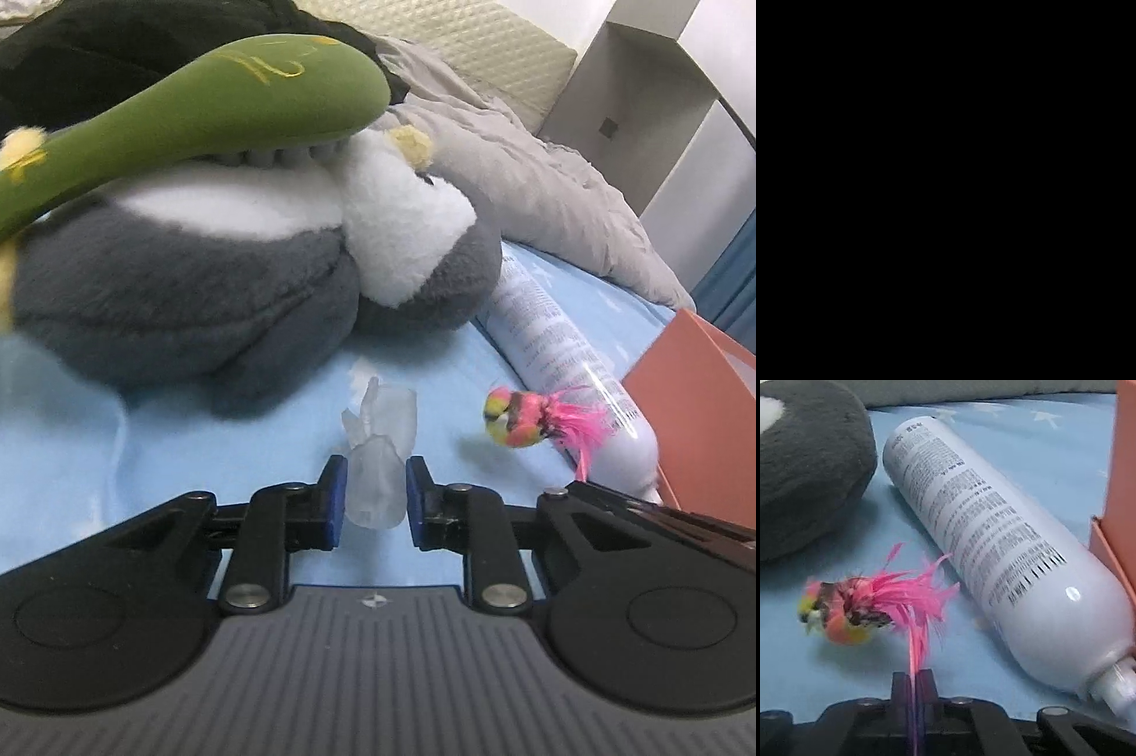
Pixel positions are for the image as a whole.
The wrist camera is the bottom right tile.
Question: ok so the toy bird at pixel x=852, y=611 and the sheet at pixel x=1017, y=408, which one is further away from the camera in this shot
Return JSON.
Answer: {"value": "sheet"}

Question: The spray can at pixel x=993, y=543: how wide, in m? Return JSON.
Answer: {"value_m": 0.056}

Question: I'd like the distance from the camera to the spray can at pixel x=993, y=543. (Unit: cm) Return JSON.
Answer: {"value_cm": 19.6}

